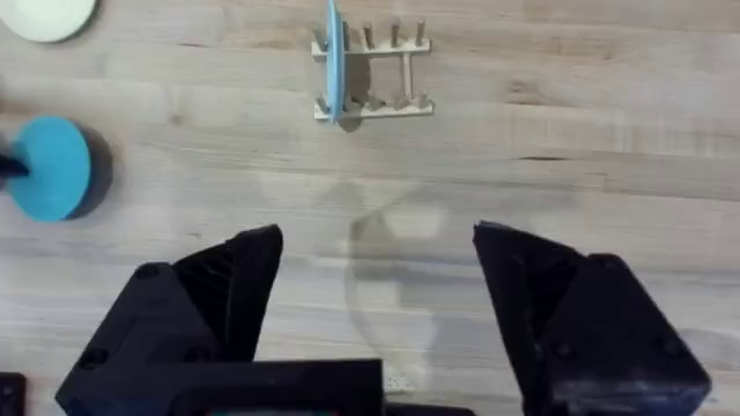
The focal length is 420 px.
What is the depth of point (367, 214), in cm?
46.3
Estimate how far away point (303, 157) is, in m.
0.466
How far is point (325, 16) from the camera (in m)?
0.467
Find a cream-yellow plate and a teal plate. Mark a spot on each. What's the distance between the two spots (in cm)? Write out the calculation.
Cream-yellow plate: pixel (44, 21), depth ≈ 47.1 cm
Teal plate: pixel (50, 149), depth ≈ 46.4 cm
Offset across the image ≈ 14.5 cm
Depth offset = 47.1 − 46.4 = 0.7 cm
Distance = √(offset across the image² + depth offset²) = √(14.5² + 0.7²) = 14.5 cm
